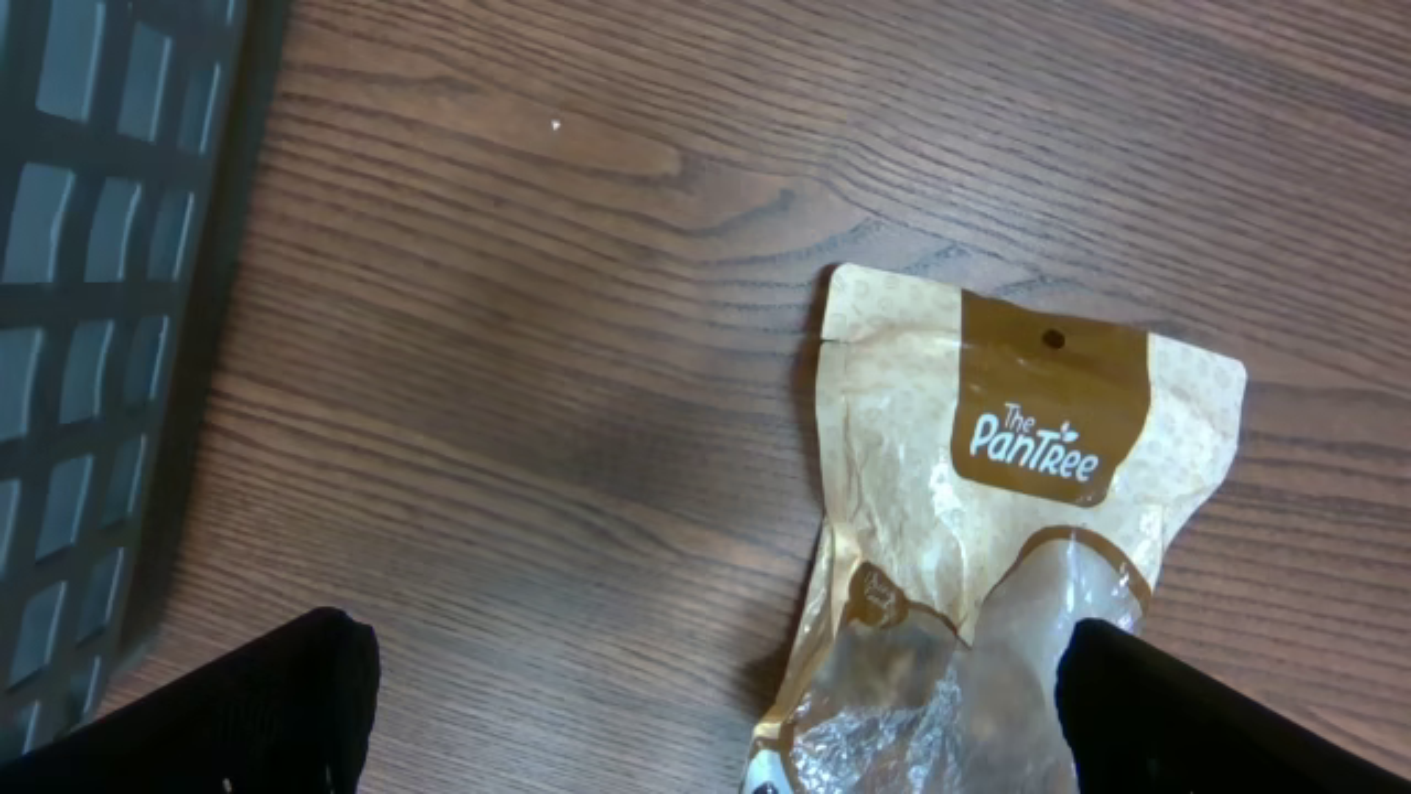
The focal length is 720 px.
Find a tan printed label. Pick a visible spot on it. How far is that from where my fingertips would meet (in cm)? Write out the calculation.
Where the fingertips would meet: pixel (702, 652), depth ≈ 9.5 cm
Tan printed label: pixel (1054, 384), depth ≈ 22.9 cm
Forward = object depth - fingertip depth = 22.9 - 9.5 = 13.4 cm
Right of the fingertips ≈ 11.2 cm
Down from the fingertips ≈ -3.8 cm
Distance = √(forward² + right² + down²) = √(13.4² + 11.2² + (-3.8)²) = 17.9 cm
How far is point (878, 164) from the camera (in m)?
0.244
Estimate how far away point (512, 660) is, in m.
0.272
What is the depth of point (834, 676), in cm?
24.0
